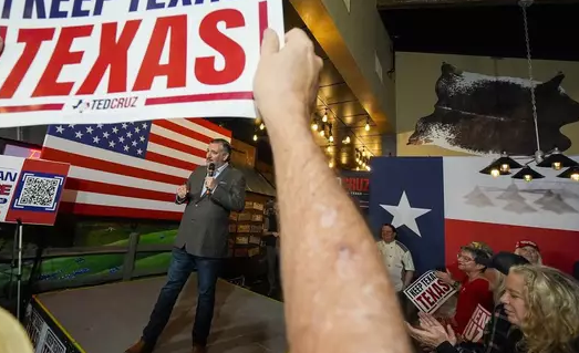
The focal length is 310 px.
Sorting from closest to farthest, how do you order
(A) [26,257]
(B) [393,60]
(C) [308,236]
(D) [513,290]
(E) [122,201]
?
(C) [308,236], (D) [513,290], (A) [26,257], (E) [122,201], (B) [393,60]

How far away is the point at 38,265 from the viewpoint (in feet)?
11.7

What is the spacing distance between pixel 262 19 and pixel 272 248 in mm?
5550

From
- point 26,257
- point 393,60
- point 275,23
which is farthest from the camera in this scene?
point 393,60

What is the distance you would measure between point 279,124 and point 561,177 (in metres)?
3.77

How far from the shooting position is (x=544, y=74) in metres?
5.78

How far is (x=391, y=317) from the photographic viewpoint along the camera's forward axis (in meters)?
0.30

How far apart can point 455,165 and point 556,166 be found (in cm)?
84

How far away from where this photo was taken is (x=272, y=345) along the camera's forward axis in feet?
8.81

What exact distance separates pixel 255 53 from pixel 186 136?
5068mm

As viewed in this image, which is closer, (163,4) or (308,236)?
(308,236)

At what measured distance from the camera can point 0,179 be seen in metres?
2.76

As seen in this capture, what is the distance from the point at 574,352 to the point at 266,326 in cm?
238

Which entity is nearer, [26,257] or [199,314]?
[199,314]

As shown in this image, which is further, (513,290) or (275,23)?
(513,290)

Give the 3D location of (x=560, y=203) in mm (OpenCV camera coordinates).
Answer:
(2593, 255, 3165)

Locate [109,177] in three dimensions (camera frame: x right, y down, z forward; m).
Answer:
(-2.58, 0.02, 4.35)

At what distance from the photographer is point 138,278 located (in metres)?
4.87

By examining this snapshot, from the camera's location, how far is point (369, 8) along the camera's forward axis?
193 inches

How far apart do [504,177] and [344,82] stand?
2406mm

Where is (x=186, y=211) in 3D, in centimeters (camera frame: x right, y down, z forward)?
(-78, 27, 233)

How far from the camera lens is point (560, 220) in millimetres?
3139

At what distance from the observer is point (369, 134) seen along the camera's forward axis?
23.0 ft
